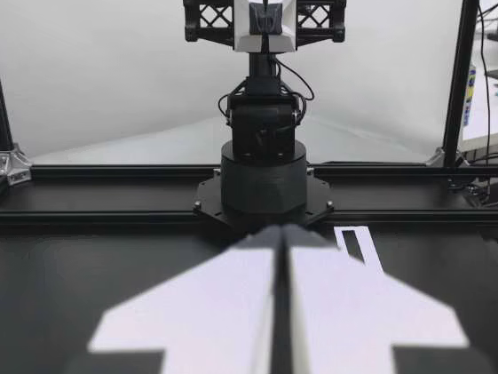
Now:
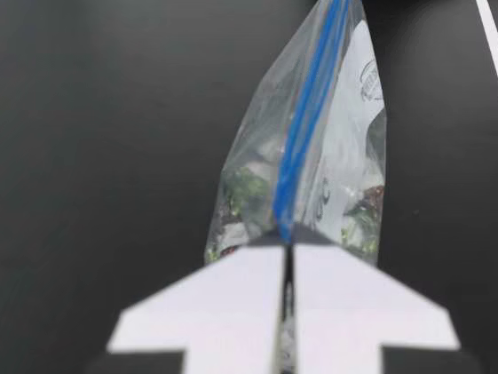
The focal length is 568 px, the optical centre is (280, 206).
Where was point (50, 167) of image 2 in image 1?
out of view
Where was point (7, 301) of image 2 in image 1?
out of view
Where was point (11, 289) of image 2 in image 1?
out of view
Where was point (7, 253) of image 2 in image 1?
out of view
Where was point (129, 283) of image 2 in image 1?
out of view
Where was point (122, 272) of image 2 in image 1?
out of view
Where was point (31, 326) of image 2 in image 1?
out of view
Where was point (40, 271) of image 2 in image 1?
out of view
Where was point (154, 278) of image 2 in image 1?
out of view
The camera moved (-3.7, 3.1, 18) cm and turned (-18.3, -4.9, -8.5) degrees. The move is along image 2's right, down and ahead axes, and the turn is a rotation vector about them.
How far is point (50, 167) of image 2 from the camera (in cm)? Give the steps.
Match in image 1: out of view, so can't triangulate
Estimated depth ≈ 33.9 cm
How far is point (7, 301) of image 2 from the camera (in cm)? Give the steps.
Match in image 1: out of view, so can't triangulate
Estimated depth ≈ 28.0 cm
